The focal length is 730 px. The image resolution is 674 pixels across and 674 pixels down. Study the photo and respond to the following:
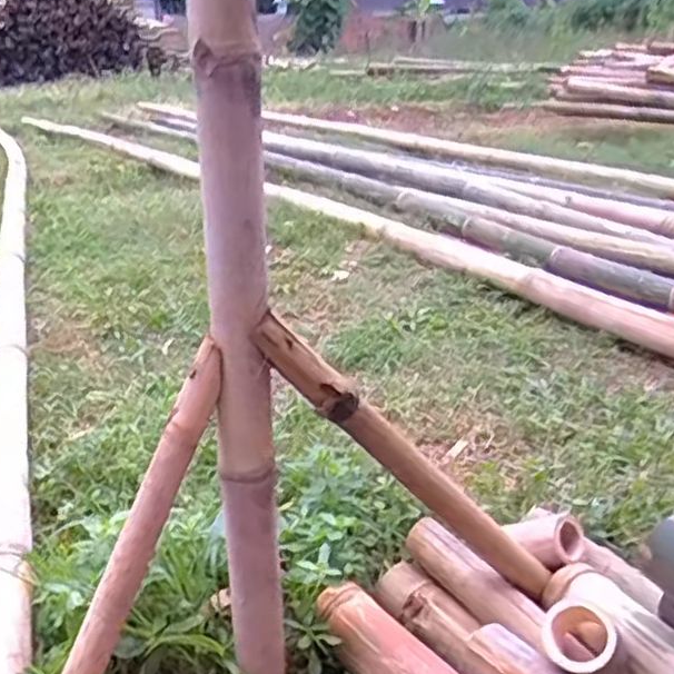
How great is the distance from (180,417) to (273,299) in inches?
49.81

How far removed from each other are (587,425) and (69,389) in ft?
3.28

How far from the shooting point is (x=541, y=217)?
2.33m

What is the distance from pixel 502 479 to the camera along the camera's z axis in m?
1.20

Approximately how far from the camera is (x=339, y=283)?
6.717ft

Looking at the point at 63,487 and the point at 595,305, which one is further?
the point at 595,305

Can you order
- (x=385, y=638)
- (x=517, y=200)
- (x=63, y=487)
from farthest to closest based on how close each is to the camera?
1. (x=517, y=200)
2. (x=63, y=487)
3. (x=385, y=638)

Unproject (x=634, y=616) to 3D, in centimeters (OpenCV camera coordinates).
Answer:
(31.7, 29.9, 78.4)

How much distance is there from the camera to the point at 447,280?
6.483ft

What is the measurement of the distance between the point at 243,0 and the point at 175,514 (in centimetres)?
63.8

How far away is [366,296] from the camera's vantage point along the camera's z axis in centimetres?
198.2

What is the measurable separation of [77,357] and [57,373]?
0.09 m

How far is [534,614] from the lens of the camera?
0.84 metres

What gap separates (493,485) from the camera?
119.5 cm

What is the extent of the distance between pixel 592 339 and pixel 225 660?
1.11 meters

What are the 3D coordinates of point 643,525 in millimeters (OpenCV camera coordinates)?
(435, 269, 1050)

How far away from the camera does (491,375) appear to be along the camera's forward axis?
1.52 meters

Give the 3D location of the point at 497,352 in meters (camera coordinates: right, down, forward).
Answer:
(0.354, 0.034, 1.625)

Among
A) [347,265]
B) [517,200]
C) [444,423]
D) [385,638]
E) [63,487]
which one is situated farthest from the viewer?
[517,200]

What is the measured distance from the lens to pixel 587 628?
2.628 feet

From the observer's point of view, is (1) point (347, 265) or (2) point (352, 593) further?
(1) point (347, 265)

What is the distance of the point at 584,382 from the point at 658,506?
1.322 ft
